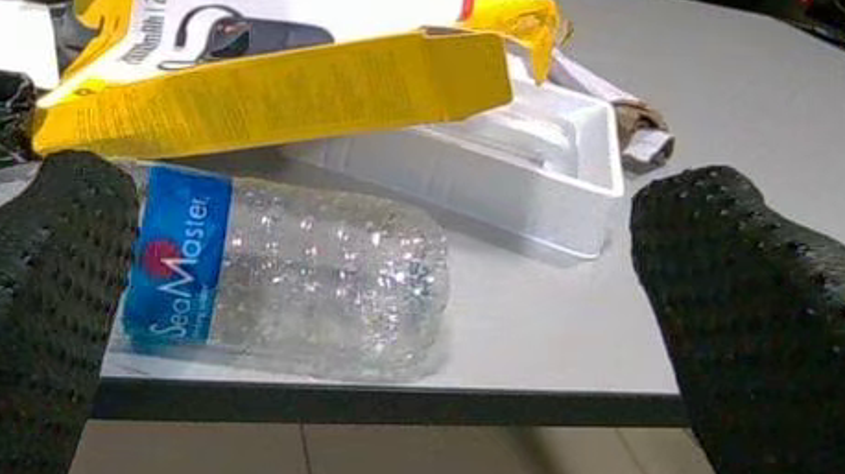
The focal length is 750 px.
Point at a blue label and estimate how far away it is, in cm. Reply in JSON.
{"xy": [179, 244], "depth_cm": 19.5}
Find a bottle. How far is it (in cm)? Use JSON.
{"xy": [283, 277], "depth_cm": 21.4}
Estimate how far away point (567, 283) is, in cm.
29.2
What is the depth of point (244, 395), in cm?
21.3
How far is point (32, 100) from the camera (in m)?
0.271
